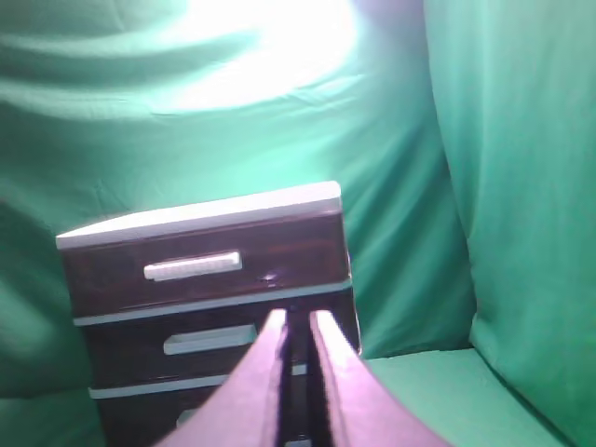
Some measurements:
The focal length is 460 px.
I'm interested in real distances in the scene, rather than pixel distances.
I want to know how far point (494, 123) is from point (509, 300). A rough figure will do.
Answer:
21 centimetres
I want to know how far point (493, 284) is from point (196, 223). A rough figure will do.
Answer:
39 centimetres
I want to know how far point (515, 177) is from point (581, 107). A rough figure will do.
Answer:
13 centimetres
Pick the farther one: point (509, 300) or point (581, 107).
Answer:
point (509, 300)
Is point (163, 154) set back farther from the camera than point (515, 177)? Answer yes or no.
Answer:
yes
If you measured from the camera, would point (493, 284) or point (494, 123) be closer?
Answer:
point (494, 123)
